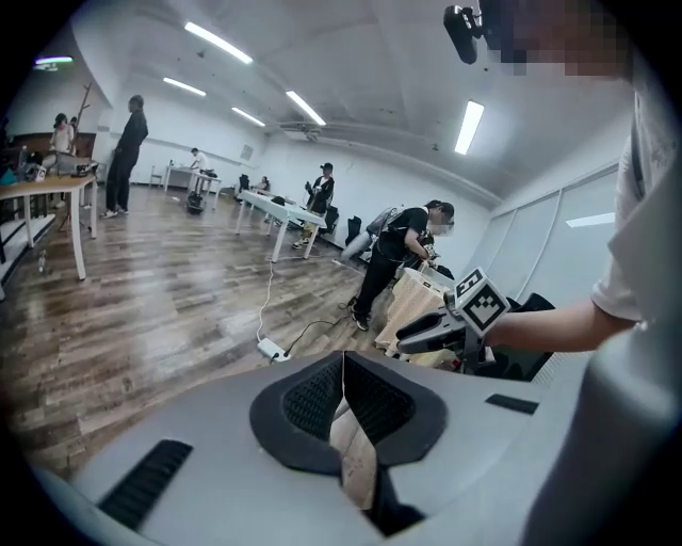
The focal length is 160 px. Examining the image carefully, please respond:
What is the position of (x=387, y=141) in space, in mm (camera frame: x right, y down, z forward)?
(1169, -3422, 3423)

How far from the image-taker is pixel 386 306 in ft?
8.063

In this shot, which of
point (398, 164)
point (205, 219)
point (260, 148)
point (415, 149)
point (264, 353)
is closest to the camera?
point (264, 353)

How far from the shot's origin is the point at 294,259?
2614 millimetres

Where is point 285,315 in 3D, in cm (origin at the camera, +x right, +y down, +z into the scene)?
(-51.3, 38.0, 137.1)

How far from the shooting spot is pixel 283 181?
524.4 centimetres

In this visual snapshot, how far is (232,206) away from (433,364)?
6131 millimetres

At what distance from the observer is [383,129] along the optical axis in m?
2.695

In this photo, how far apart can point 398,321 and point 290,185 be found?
18.604 feet

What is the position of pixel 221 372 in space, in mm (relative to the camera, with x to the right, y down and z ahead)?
(-674, 557, 685)

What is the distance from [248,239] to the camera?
2.567 meters

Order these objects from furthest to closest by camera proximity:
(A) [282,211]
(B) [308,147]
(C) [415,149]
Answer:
(B) [308,147]
(C) [415,149]
(A) [282,211]

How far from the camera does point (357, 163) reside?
4061 mm

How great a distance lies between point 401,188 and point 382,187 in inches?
19.72

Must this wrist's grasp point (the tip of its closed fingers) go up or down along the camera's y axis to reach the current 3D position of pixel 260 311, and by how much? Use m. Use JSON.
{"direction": "down", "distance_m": 0.280}

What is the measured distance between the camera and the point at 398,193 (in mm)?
3704

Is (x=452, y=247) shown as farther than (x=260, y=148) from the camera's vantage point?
No

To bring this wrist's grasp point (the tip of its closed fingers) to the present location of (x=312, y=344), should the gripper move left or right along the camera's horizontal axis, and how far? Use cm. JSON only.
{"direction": "left", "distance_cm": 24.2}

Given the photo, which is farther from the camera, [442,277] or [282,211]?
[442,277]

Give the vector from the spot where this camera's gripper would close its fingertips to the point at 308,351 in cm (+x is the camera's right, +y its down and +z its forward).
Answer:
(-26.3, 54.0, 101.9)

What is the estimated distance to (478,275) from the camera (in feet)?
0.681

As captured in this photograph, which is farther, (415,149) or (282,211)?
(415,149)

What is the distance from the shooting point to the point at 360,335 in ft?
5.126

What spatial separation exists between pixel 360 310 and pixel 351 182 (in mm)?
3860

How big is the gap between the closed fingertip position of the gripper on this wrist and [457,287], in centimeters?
24.5

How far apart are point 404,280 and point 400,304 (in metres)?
0.218

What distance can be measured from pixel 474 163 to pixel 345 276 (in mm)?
3958
